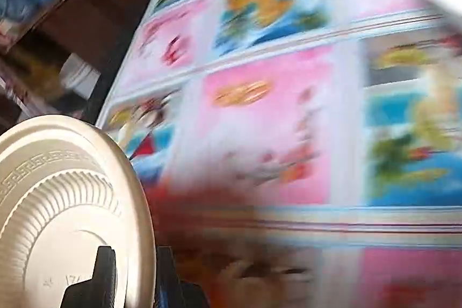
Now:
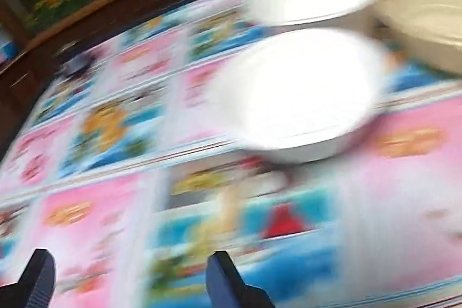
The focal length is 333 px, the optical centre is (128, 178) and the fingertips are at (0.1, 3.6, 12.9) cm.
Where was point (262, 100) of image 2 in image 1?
out of view
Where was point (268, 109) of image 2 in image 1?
out of view
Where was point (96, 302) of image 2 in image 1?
[311, 192]
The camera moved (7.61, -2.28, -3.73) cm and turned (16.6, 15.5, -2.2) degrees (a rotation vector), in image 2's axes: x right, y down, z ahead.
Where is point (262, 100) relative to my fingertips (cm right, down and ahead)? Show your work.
Same point in image 1: out of view, so can't triangulate
Depth ~ 23.0 cm
Right of the camera ~ 10.0 cm
Down from the camera ~ -5.9 cm
From the fingertips = (right, down, depth) - fingertips = (10.0, -5.9, 23.0) - (0.1, 3.6, 12.9) = (9.9, -9.5, 10.1) cm
Between the fingers? no
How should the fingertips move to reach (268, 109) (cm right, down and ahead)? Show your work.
Same point in image 1: out of view, so can't triangulate
Depth ~ 23.1 cm
Right of the camera ~ 10.5 cm
Down from the camera ~ -5.2 cm
From the fingertips = (right, down, depth) - fingertips = (10.5, -5.2, 23.1) - (0.1, 3.6, 12.9) = (10.4, -8.8, 10.2) cm
Between the fingers? no
